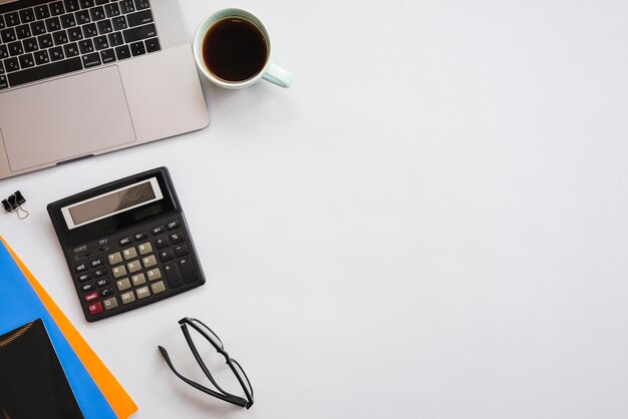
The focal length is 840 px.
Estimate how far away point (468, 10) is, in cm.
103.7
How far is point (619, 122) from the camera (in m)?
1.053
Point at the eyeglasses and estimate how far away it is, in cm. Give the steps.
Location: (207, 371)
Opposite edges: (179, 321), (249, 407)
Size in the image = sqrt((249 - 179)^2 + (407 - 321)^2) = 111 px
Physical size ≈ 13.5 cm
Distance from the camera = focal length * physical size / size in the image = 840 * 13.5 / 111 = 102.2 cm
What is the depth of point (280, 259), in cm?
103.6
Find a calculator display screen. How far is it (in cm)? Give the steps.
Location: (111, 202)
Opposite edges: (65, 219), (159, 187)
Size in the image = sqrt((159 - 65)^2 + (219 - 187)^2) = 99 px
Physical size ≈ 11.9 cm
Distance from the camera = focal length * physical size / size in the image = 840 * 11.9 / 99 = 101.0 cm
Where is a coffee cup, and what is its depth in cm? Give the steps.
Location: (236, 50)
Opposite edges: (199, 25), (289, 86)
Size in the image = sqrt((289 - 199)^2 + (86 - 25)^2) = 109 px
Physical size ≈ 12.8 cm
Distance from the camera = focal length * physical size / size in the image = 840 * 12.8 / 109 = 98.6 cm
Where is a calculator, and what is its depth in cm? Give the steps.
Location: (127, 244)
Opposite edges: (73, 195), (182, 292)
Size in the image = sqrt((182 - 73)^2 + (292 - 195)^2) = 146 px
Physical size ≈ 17.5 cm
Distance from the camera = focal length * physical size / size in the image = 840 * 17.5 / 146 = 100.7 cm
